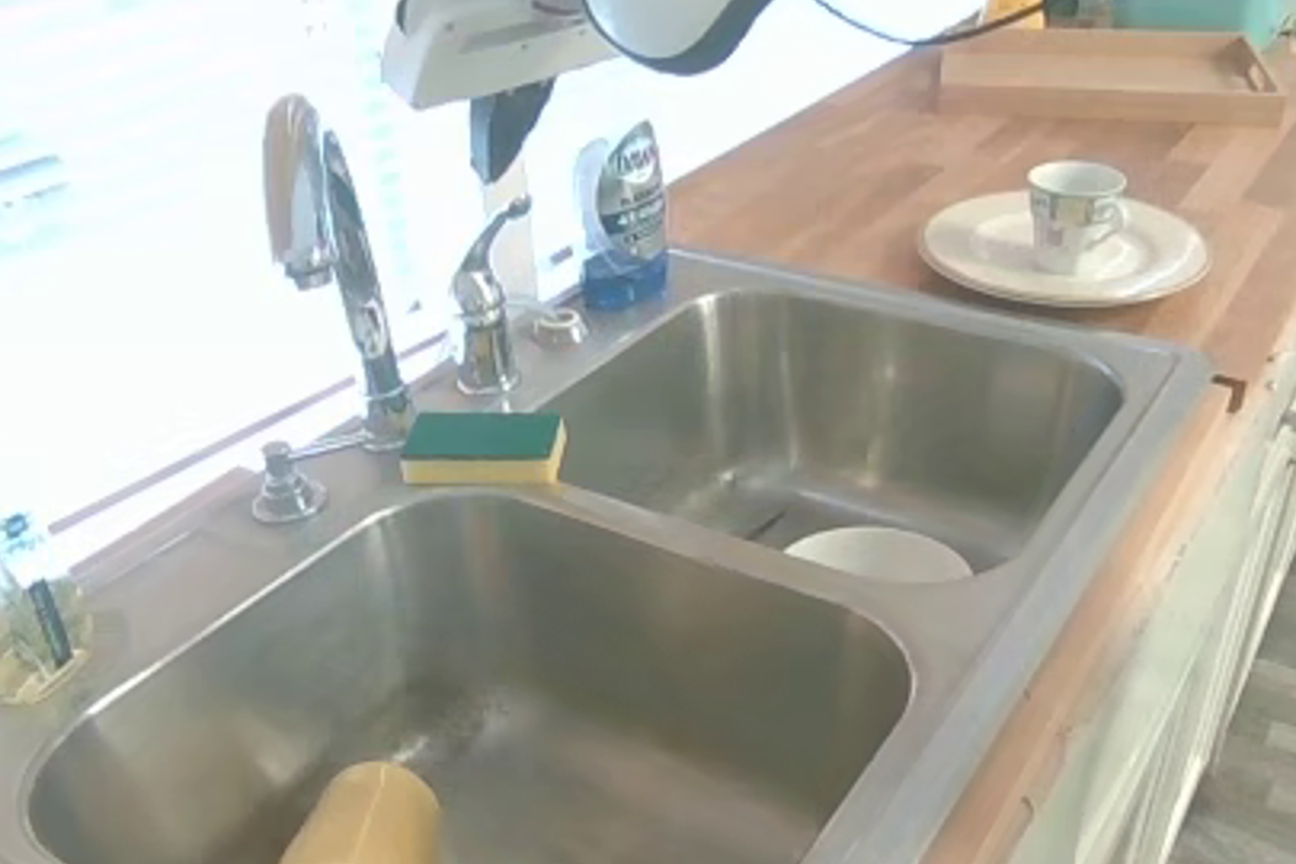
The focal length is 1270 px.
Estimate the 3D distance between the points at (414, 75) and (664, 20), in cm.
19.3
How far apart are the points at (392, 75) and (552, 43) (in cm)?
10.2
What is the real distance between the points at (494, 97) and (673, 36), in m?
0.235
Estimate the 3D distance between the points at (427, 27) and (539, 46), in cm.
8.8
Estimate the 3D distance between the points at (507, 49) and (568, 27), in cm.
4.6
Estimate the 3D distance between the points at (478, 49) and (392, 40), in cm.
4.8
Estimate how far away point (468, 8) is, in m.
0.699
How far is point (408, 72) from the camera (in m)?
0.718
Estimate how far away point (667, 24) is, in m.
0.592
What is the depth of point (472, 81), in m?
0.751
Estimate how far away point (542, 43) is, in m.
0.765
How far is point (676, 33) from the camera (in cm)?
59.6
